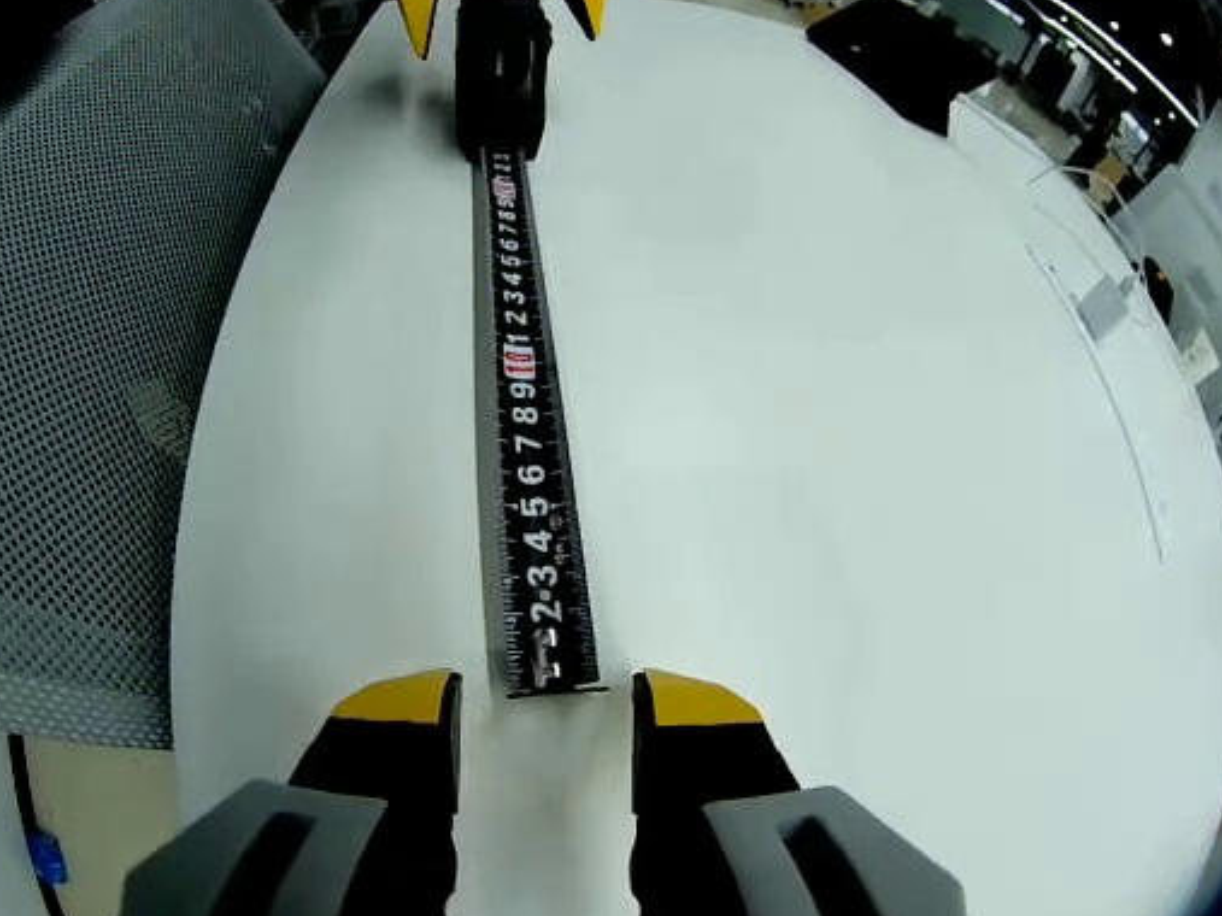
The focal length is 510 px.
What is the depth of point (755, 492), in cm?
16.6
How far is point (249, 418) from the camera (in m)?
0.167
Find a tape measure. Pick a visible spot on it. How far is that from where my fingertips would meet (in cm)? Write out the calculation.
Where the fingertips would meet: at (561, 653), depth ≈ 12.5 cm
Tape measure: at (533, 550), depth ≈ 14.8 cm
Ahead = object depth - fingertip depth = 14.8 - 12.5 = 2.3 cm
Right of the fingertips ≈ -0.8 cm
Down from the fingertips ≈ -2.3 cm
Total distance = sqrt(ahead^2 + right^2 + down^2) = sqrt(2.3^2 + (-0.8)^2 + (-2.3)^2) = 3.3 cm
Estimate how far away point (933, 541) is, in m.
0.161
